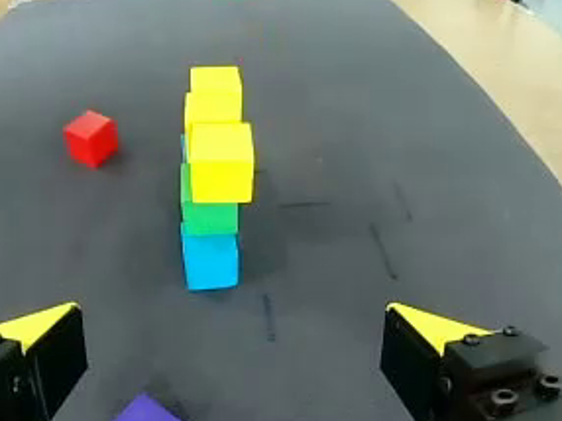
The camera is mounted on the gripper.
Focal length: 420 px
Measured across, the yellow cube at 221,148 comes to 3 cm.
